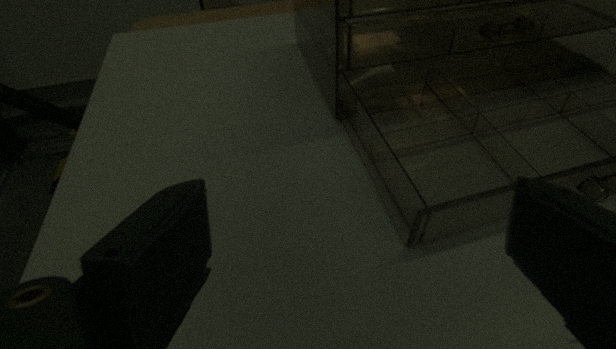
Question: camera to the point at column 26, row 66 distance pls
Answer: 128.1 cm.

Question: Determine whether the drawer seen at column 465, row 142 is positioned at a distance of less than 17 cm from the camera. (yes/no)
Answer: No.

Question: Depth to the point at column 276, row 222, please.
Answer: 19.4 cm.

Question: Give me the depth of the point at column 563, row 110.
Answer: 24.9 cm.

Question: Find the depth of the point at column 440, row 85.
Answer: 25.2 cm.

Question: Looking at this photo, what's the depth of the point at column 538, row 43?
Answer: 24.8 cm.

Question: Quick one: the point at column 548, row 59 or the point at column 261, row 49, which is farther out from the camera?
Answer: The point at column 261, row 49.

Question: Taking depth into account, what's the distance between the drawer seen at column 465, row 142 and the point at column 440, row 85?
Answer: 4.9 cm.

